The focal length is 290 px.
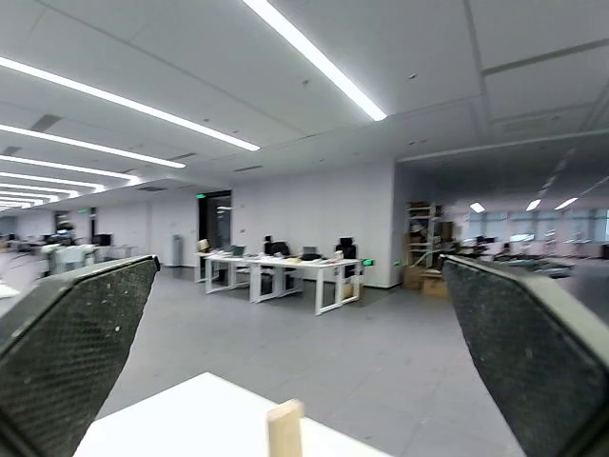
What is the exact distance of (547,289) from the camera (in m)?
0.062

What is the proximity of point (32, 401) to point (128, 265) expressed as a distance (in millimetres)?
40

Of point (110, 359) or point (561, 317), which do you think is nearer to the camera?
point (561, 317)

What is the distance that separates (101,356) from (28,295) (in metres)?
0.023

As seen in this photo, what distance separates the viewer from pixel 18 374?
0.065 meters

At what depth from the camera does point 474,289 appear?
0.081 metres

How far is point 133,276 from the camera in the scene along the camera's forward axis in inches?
3.35

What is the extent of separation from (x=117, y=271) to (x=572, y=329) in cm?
10.4

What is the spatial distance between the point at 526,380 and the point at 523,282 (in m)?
0.024

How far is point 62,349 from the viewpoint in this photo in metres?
0.069

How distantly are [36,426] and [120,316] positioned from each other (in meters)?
0.033

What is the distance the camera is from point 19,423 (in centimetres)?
7.0

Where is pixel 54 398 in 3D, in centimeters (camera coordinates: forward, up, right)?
(7.3, -3.8, -6.2)

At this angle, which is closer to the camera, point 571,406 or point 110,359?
point 571,406

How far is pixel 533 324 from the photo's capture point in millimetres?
61

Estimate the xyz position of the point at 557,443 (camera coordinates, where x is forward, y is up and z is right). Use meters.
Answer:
(0.068, -0.047, 0.061)

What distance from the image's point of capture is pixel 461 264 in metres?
0.087

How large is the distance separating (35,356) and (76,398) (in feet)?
0.053

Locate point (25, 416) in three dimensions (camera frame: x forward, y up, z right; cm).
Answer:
(7.0, -4.2, -6.9)

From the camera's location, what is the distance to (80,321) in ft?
0.228
